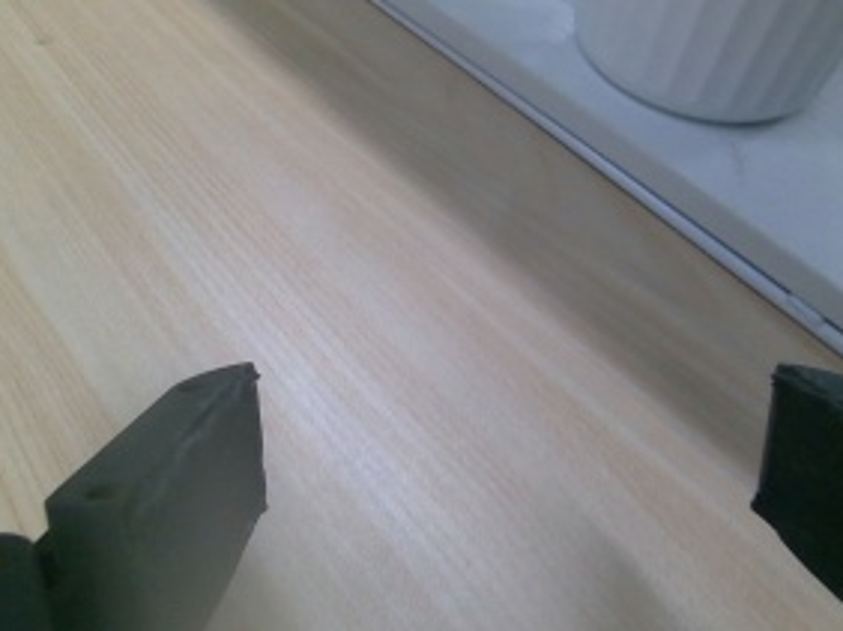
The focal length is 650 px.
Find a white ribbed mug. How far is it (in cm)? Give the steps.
Position in the image: (730, 61)
Opposite edges: (593, 61), (838, 61)
Span in the image = 838 - 593 = 245 px
Real span ~ 6.6 cm
Depth = focal length * real span / span in the image = 650 * 6.6 / 245 = 17.5 cm
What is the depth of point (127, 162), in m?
0.178
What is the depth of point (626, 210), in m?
0.188
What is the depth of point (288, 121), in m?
0.196
